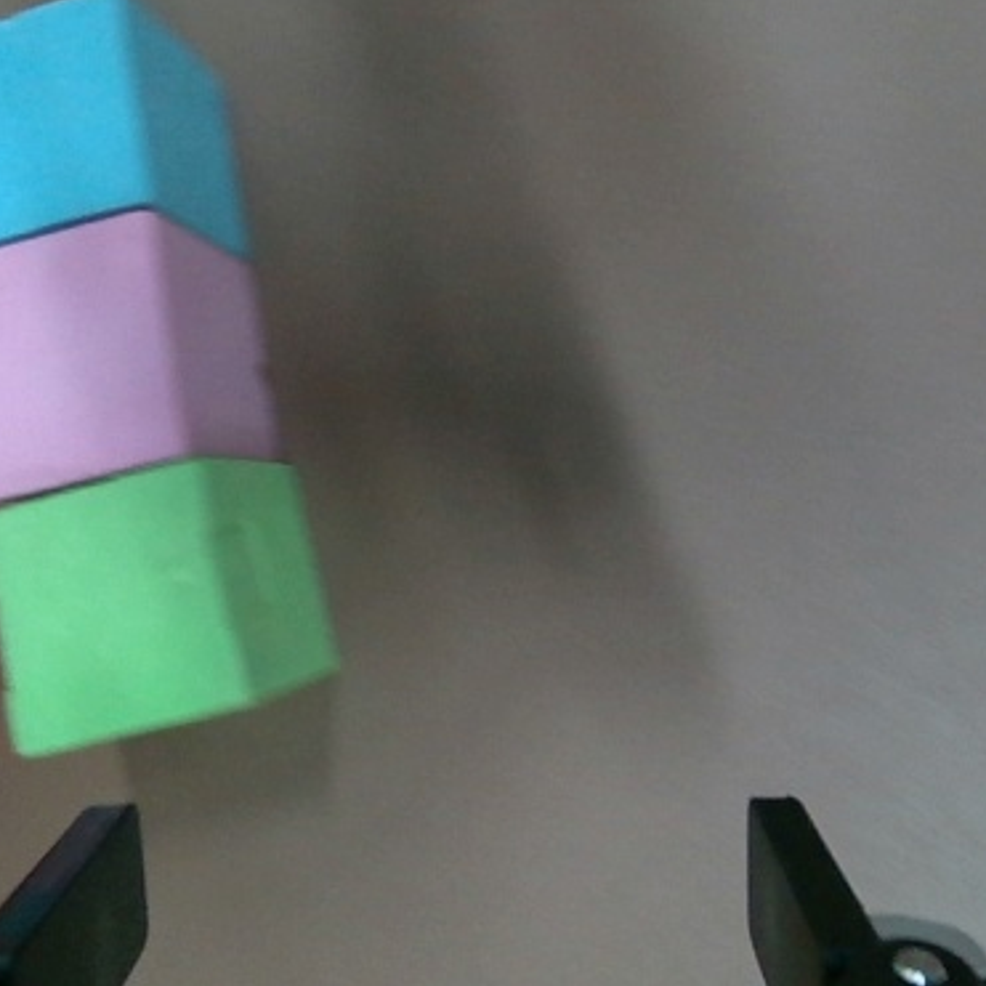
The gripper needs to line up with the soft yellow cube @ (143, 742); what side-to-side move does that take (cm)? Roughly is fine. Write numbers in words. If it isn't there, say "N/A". N/A
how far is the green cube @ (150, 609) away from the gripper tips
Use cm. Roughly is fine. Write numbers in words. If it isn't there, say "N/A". eleven centimetres
